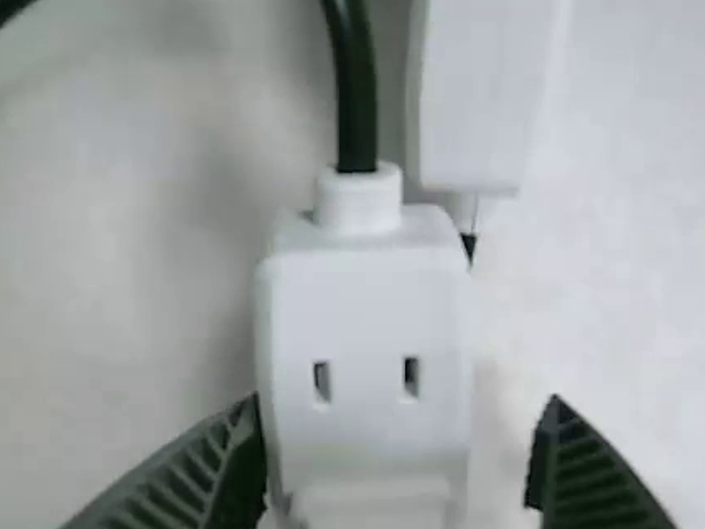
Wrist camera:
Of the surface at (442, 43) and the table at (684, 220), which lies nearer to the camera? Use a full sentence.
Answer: From the camera's viewpoint, the closer of the surface at (442, 43) and the table at (684, 220) is the surface at (442, 43).
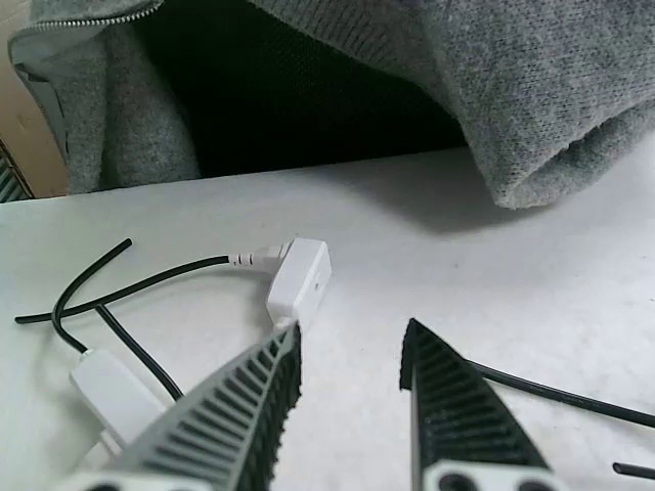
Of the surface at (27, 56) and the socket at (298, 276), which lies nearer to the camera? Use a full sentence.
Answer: From the camera's viewpoint, the closer of the surface at (27, 56) and the socket at (298, 276) is the socket at (298, 276).
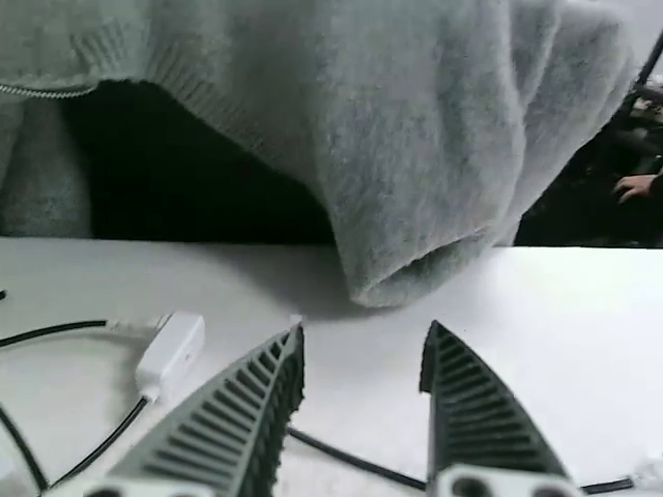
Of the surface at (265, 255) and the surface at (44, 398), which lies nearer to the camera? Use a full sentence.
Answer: From the camera's viewpoint, the closer of the surface at (265, 255) and the surface at (44, 398) is the surface at (44, 398).
